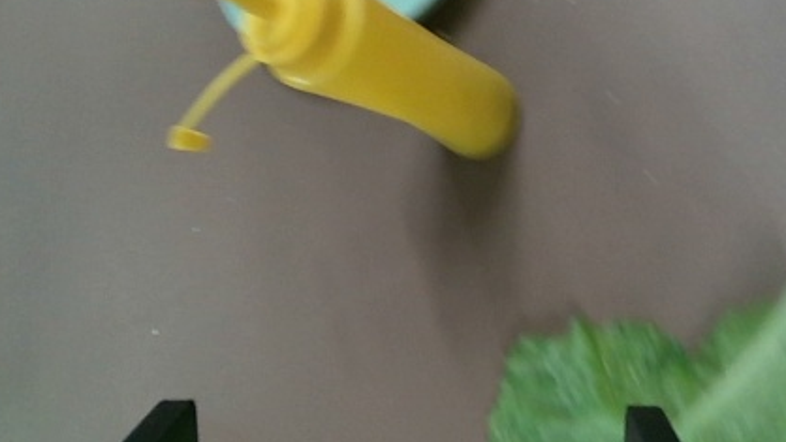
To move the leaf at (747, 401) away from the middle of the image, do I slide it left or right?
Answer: right
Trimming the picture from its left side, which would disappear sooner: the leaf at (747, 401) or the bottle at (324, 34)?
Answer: the bottle
